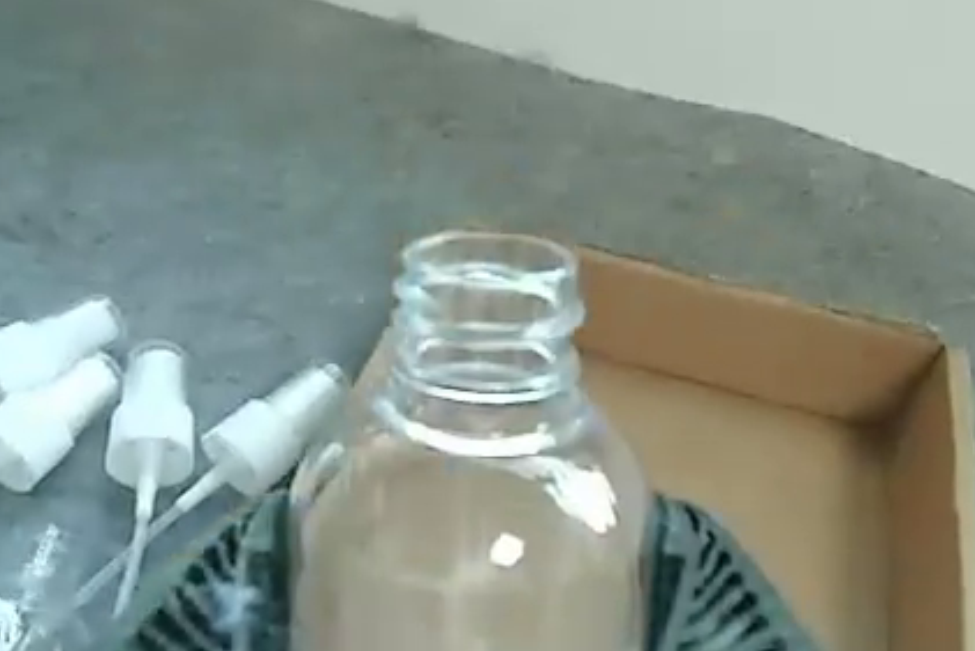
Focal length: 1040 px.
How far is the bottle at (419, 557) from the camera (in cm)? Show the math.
Actual size ≈ 3.8 cm
Endpoints: (290, 556), (642, 559)
Size in the image = sqrt((642 - 290)^2 + (559 - 556)^2) = 352 px
Distance = focal length * actual size / size in the image = 1040 * 3.8 / 352 = 11.2 cm
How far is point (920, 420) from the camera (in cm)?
29.9
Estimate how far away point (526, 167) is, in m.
0.414
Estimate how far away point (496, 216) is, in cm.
38.9
